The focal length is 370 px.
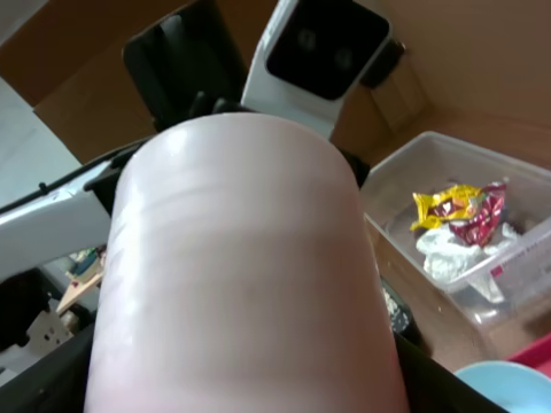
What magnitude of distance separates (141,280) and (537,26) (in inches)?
25.87

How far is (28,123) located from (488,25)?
7.909 feet

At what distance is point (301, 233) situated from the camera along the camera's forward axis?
7.5 cm

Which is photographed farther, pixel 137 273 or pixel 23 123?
pixel 23 123

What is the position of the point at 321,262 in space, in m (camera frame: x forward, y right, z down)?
(0.075, 0.009, 0.011)

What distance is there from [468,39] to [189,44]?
24.49 inches

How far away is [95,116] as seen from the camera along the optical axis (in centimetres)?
86.2

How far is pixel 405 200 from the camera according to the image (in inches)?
28.32

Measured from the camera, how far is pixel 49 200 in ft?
0.90

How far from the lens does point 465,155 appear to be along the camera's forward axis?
596mm

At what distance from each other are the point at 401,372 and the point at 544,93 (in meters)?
0.69

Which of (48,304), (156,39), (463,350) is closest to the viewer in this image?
(156,39)

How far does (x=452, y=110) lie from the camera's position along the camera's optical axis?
2.832 feet

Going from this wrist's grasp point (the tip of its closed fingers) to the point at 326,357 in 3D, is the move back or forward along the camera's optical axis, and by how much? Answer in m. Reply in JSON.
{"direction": "back", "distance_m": 0.028}

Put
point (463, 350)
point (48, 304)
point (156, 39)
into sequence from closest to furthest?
1. point (156, 39)
2. point (48, 304)
3. point (463, 350)

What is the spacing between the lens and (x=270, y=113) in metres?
0.18

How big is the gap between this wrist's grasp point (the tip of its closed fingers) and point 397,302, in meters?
0.49

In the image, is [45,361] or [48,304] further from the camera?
[48,304]

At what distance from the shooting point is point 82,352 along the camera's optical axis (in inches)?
2.82

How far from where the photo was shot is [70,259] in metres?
2.31

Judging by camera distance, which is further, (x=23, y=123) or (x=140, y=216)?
(x=23, y=123)

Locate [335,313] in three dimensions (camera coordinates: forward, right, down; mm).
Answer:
(71, 11, 20)

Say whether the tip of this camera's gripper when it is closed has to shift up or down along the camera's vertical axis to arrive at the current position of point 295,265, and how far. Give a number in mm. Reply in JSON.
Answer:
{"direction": "up", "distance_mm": 23}

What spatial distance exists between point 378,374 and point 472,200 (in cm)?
56.5

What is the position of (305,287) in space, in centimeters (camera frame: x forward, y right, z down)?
(7.0, 0.5, 1.5)

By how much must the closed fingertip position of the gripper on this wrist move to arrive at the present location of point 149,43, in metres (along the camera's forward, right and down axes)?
(0.129, -0.068, -0.136)

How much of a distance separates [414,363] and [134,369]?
0.173ft
